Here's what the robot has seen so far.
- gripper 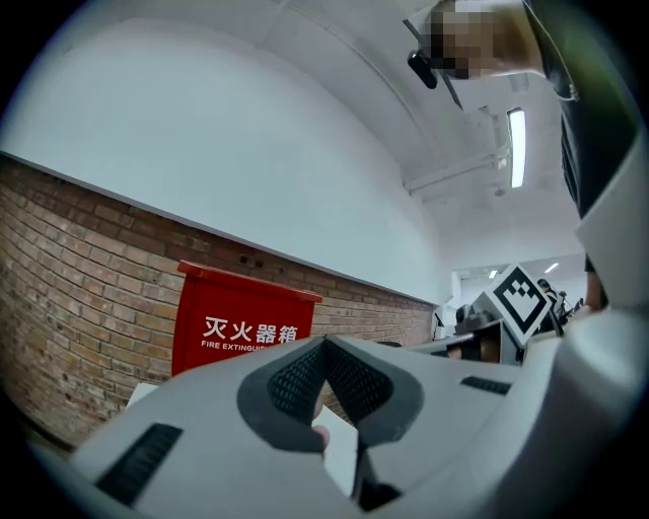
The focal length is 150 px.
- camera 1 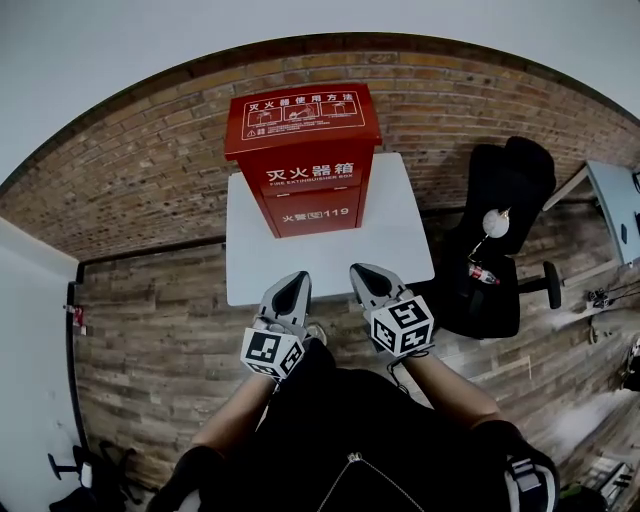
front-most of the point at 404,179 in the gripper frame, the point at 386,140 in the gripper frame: the point at 386,140 in the gripper frame
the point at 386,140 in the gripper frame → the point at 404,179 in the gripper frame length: 579 mm
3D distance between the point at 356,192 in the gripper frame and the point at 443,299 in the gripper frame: 2861 mm
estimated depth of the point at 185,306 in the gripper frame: 234 mm
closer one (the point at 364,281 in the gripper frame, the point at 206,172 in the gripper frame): the point at 206,172 in the gripper frame
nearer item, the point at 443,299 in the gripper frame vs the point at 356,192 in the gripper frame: the point at 356,192 in the gripper frame
